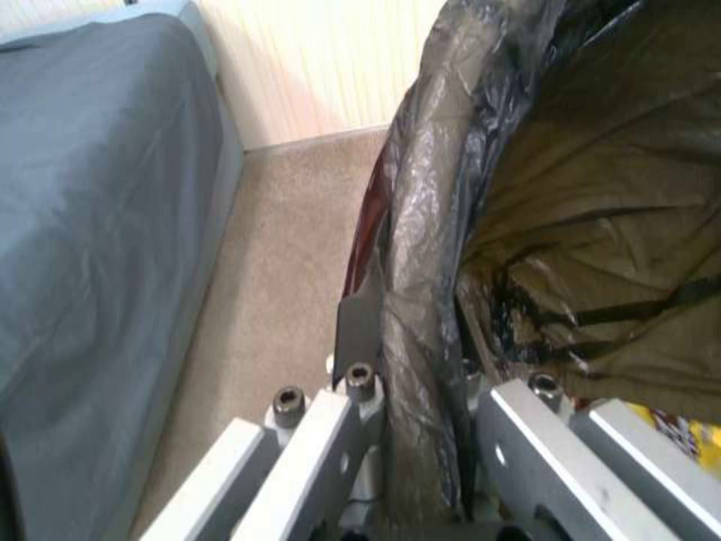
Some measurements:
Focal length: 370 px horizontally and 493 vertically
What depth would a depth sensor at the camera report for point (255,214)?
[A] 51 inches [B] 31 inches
B
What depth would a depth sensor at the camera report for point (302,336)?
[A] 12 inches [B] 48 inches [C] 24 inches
C
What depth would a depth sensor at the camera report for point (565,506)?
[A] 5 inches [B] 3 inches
B
